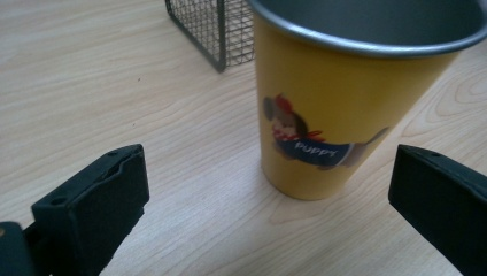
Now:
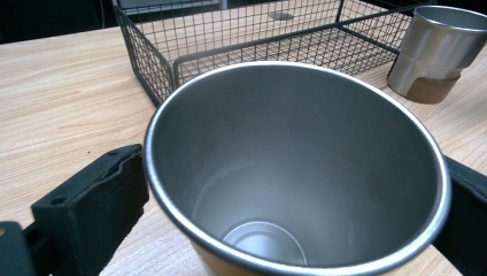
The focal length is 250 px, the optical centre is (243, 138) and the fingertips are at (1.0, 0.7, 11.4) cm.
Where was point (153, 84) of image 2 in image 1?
[188, 23]
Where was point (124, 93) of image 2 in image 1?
[161, 32]
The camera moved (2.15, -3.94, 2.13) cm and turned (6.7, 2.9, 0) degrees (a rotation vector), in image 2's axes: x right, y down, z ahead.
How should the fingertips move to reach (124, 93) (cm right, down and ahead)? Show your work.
Match in image 1: (161, 32)
Lens distortion: small
Corrected for the turn = (161, 32) rotated by (-6.7, -2.9, 0) degrees = (150, 63)
Disparity in y = 63 - 93 = -30 px
Pixels from centre = 63 - 138 = -75 px
Depth = (focal length * move down - pixels from centre * move ahead) / disparity = (250 * (-3.94) - (-75) * 2.13) / (-30) = (-985 - (-159.75)) / (-30) = -825.25 / (-30) = 27.5 cm
Right of the camera = (x - centre x) * depth / focal length = (124 - 243) * 27.5 / 250 = -13.1 cm
Down from the camera = (y - centre y) * depth / focal length = (93 - 138) * 27.5 / 250 = -5.0 cm
Offset = (right, down, depth) - fingertips = (-13.1, -5.0, 27.5) - (1.0, 0.7, 11.4) = (-14.1, -5.7, 16.1) cm
Would closing now pinch that exact spot? no
